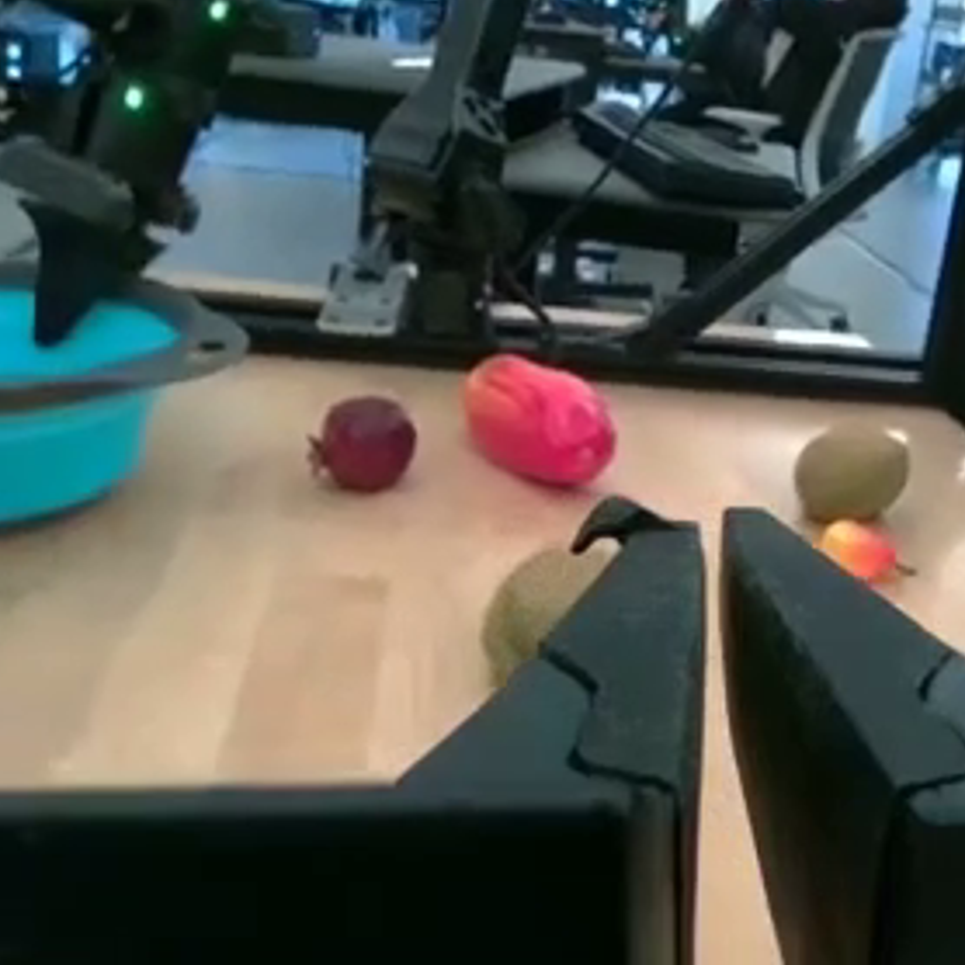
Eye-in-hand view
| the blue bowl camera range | 438 millimetres |
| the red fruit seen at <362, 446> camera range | 555 millimetres |
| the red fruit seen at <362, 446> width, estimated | 51 millimetres |
